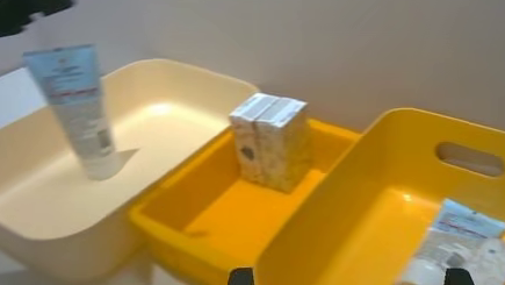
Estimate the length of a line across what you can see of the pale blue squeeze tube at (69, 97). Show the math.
True size: about 16.3 cm
Edges: (58, 48), (87, 174)
Size in pixels = sqrt((87 - 58)^2 + (174 - 48)^2) = 129 px
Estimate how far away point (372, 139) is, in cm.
49.8
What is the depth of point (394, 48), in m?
0.49
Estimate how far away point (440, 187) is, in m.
0.55
